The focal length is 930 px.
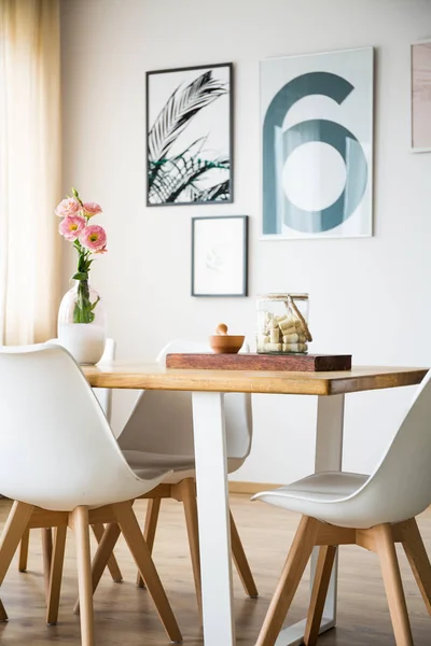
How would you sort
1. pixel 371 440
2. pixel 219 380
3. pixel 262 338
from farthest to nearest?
1. pixel 371 440
2. pixel 262 338
3. pixel 219 380

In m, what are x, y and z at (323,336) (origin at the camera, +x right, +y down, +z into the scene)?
(0.53, 0.07, 4.50)

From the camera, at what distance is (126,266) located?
193 inches

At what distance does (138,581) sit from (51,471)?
3.23 ft

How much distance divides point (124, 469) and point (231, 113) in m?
2.93

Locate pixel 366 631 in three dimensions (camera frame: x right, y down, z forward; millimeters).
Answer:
(405, 826, 2482)

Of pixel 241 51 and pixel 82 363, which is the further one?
pixel 241 51

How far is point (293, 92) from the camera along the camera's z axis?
14.9 feet

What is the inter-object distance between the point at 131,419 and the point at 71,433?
0.84 m

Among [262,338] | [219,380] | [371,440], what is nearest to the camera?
[219,380]

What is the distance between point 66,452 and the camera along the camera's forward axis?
6.80 feet

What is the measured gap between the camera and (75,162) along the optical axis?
502 centimetres

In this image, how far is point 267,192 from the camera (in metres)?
4.58

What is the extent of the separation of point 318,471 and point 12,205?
8.79 ft

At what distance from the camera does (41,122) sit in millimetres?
4820

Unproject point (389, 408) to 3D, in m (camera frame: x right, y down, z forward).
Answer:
(0.82, 0.40, 4.37)

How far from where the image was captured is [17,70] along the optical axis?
184 inches

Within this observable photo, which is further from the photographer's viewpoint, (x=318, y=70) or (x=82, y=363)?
(x=318, y=70)

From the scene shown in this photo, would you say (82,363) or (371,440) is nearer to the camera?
(82,363)

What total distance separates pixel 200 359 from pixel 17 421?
454 millimetres

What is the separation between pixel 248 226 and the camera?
4.65 m

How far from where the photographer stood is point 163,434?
114 inches

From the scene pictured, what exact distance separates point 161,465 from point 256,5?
2878mm
